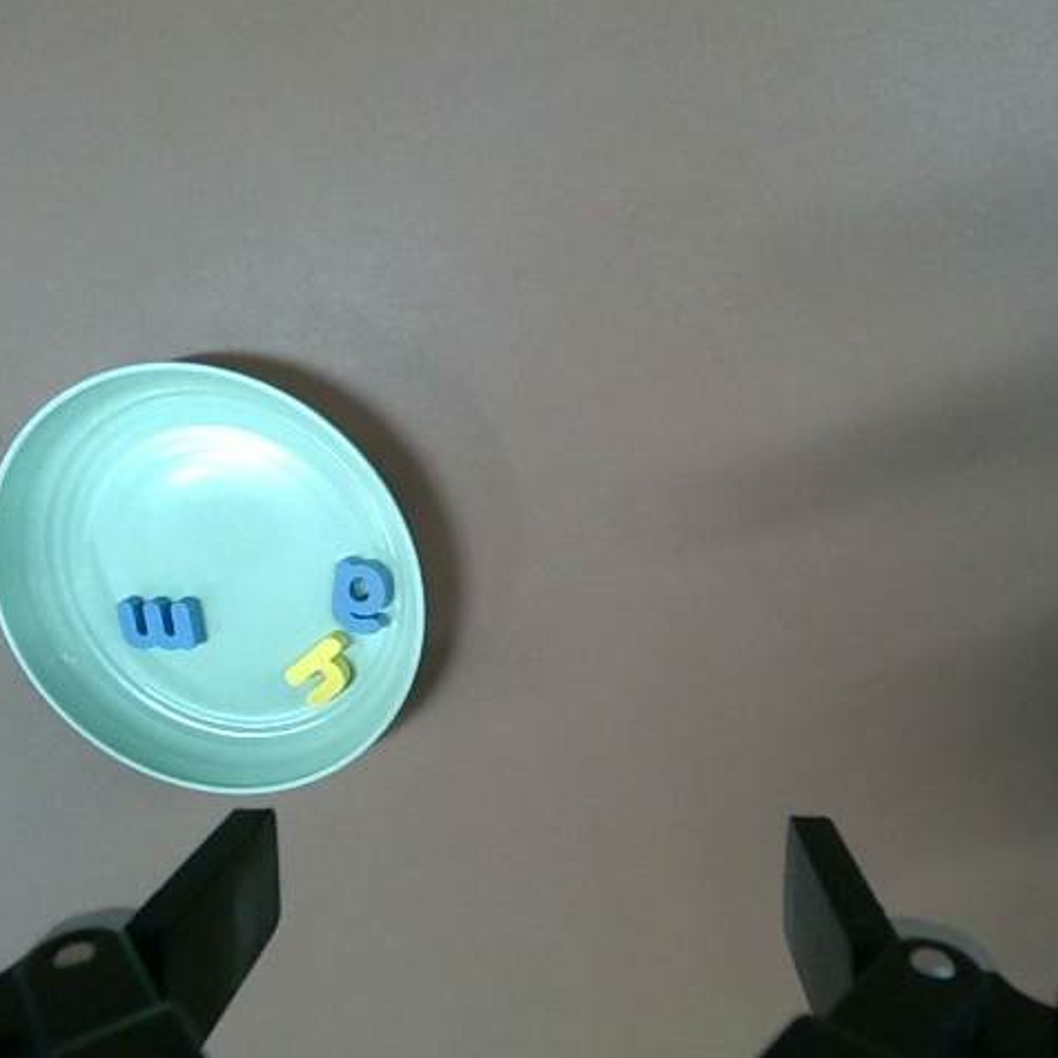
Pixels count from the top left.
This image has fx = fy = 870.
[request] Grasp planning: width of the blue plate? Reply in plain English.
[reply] The blue plate is approximately 19.7 cm in width.
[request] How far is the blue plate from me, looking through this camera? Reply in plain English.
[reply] The estimated depth of the blue plate from the camera is 39.0 cm.
